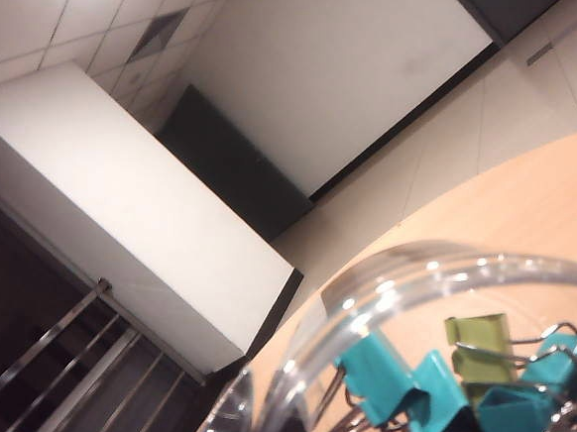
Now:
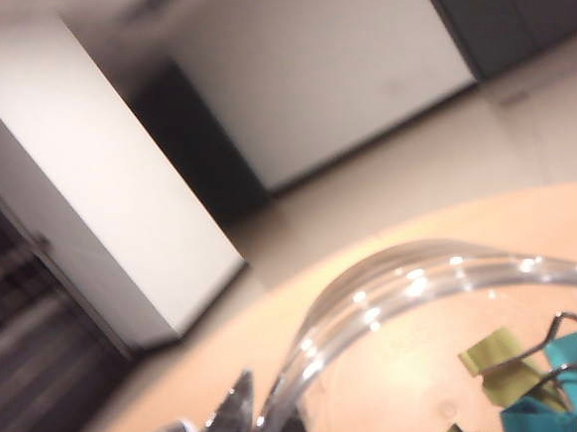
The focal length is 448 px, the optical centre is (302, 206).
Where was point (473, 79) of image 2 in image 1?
[493, 43]
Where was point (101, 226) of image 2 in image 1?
[151, 258]
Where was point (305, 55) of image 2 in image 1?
[317, 55]
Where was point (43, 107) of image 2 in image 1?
[78, 156]
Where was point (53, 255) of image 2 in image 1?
[113, 293]
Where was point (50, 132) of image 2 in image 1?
[89, 178]
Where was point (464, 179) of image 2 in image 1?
[500, 146]
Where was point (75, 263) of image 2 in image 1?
[135, 296]
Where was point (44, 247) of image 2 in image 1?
[103, 286]
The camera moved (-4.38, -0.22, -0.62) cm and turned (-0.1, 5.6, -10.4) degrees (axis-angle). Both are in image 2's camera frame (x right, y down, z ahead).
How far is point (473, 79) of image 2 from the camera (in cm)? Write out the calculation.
Same point in image 1: (493, 43)
Lens distortion: small
With the camera's turn undone = (493, 43) rotated by (0.1, -5.6, 10.4) degrees = (468, 80)
Disparity in x = 468 - 473 = -5 px, too small to triangulate
Estimated depth: about 340.5 cm
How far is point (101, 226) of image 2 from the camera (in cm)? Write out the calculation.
Same point in image 1: (151, 258)
Lens distortion: small
With the camera's turn undone = (151, 258) rotated by (0.1, -5.6, 10.4) degrees = (93, 226)
Disparity in x = 93 - 101 = -8 px, too small to triangulate
Estimated depth: about 254.5 cm
